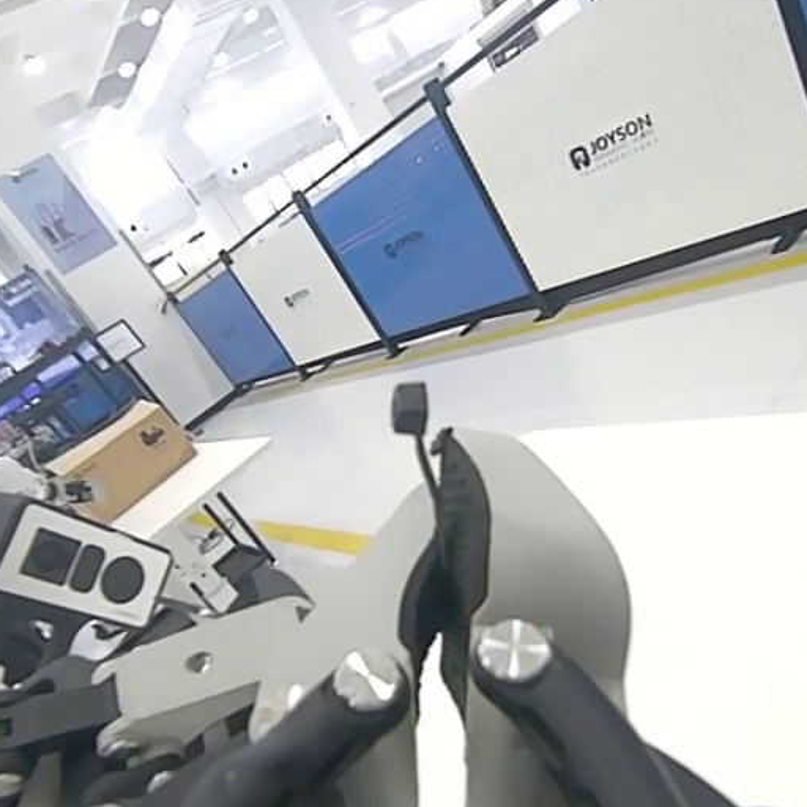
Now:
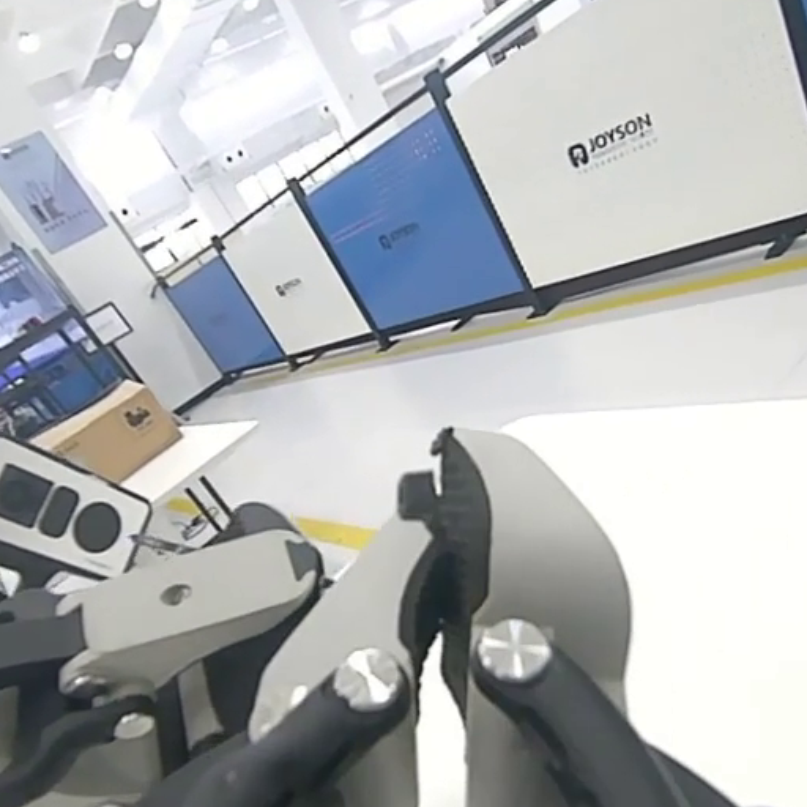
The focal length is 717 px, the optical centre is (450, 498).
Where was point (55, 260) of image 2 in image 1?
[67, 281]
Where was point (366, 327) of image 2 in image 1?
[374, 334]
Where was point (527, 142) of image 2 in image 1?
[528, 146]
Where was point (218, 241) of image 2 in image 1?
[226, 255]
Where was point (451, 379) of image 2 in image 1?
[460, 385]
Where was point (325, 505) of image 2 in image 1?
[336, 514]
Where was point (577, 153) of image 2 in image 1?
[579, 156]
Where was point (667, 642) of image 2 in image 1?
[668, 662]
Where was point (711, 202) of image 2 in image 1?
[715, 199]
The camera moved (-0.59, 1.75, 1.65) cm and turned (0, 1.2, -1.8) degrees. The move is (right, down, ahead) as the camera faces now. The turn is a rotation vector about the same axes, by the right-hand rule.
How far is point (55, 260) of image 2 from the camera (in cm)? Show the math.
Same point in image 1: (67, 281)
Lens distortion: too large to triangulate
Depth by eye ~ 454.6 cm
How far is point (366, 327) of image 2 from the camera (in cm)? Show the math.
Same point in image 1: (374, 334)
Lens distortion: small
Corrected for the turn = (374, 334) rotated by (0, -1.2, 1.8) degrees = (364, 331)
Disparity in y = 331 - 327 = 4 px, too small to triangulate
Depth by eye ~ 388.6 cm
